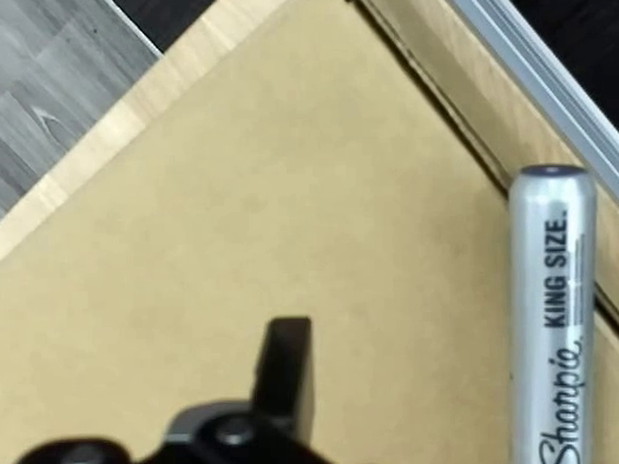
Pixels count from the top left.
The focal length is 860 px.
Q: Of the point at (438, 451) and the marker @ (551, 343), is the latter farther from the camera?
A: no
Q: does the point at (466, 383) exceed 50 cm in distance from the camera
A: no
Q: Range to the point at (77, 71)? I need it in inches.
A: The depth is 48.9 in.
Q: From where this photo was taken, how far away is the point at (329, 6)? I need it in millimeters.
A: It's about 215 mm away.
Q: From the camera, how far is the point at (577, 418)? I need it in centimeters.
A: Its depth is about 21.6 cm.
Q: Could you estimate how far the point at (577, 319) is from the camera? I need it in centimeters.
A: The camera is 20.9 cm from the point at (577, 319).
